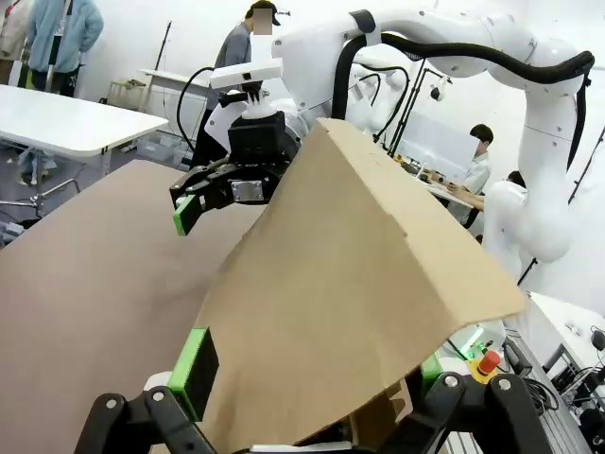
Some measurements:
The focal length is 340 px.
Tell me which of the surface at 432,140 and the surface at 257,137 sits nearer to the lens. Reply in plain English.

Comparing how far the surface at 432,140 and the surface at 257,137 are from the camera, the nearer is the surface at 257,137.

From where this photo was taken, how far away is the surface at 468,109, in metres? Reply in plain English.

From where the picture was taken, the surface at 468,109 is about 3.016 m away.

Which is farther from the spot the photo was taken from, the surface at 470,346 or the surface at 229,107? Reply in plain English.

In terms of distance to the camera, between the surface at 470,346 and the surface at 229,107 the larger belongs to the surface at 470,346.

